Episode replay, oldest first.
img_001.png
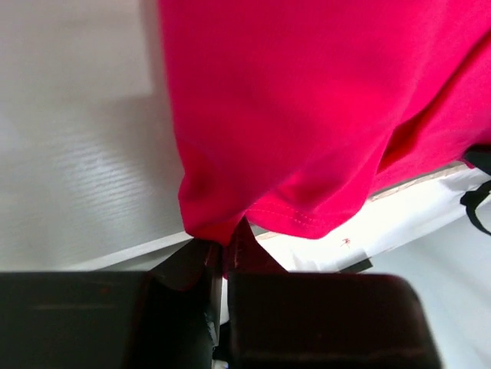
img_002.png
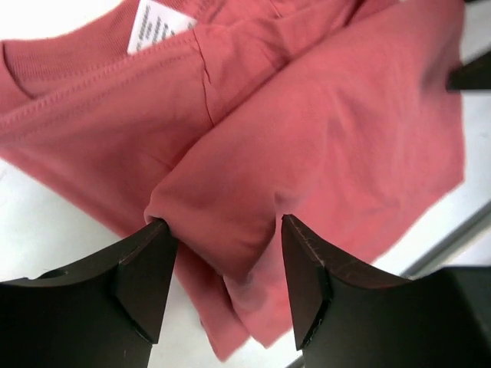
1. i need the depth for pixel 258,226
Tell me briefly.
The z-distance from the camera to pixel 258,226 is 15.3 centimeters.
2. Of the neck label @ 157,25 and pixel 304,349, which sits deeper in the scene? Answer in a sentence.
Of the pair the neck label @ 157,25 and pixel 304,349, the one farther out is the neck label @ 157,25.
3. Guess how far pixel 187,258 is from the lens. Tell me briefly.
Pixel 187,258 appears at a camera distance of 17.4 centimeters.
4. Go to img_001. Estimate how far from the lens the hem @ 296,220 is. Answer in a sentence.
The photo places the hem @ 296,220 at a depth of 14.0 centimeters.
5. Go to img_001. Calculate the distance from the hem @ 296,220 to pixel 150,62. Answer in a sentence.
The distance of the hem @ 296,220 from pixel 150,62 is about 9.8 centimeters.
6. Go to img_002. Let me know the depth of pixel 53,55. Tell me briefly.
The distance from the camera to pixel 53,55 is 13.2 centimeters.
